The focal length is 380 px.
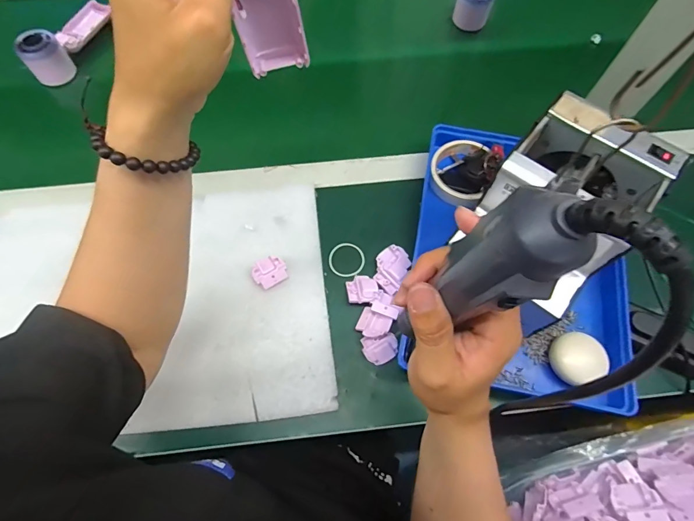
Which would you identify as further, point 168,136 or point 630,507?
point 630,507

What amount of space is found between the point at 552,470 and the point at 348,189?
1.231ft

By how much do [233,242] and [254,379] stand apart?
159mm

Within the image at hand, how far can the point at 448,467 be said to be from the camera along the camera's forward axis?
27.8cm

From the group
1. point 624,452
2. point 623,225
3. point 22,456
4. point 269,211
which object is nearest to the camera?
point 623,225

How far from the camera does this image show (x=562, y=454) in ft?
1.17

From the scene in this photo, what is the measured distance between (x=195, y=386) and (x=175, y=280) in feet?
0.48

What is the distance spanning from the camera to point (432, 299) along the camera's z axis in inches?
8.21

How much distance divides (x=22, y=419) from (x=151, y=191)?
0.477ft

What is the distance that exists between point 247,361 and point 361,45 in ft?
1.92

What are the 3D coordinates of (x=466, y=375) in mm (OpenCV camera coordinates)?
(71, 68, 228)

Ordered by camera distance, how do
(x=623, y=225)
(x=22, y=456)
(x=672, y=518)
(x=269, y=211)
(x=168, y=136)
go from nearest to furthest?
(x=623, y=225)
(x=22, y=456)
(x=168, y=136)
(x=672, y=518)
(x=269, y=211)

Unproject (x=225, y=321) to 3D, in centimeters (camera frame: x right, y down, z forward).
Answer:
(-13.6, 6.9, 43.0)

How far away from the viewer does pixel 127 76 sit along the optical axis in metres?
0.21

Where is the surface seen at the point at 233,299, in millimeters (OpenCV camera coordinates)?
(-129, 45, 436)

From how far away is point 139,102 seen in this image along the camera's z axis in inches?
8.53

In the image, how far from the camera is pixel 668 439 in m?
0.35

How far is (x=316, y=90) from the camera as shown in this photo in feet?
2.43

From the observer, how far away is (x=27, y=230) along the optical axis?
1.611 ft

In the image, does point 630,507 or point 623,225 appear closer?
point 623,225

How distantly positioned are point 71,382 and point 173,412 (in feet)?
0.57

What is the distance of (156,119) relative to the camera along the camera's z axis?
0.724 ft

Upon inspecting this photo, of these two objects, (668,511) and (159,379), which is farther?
(159,379)
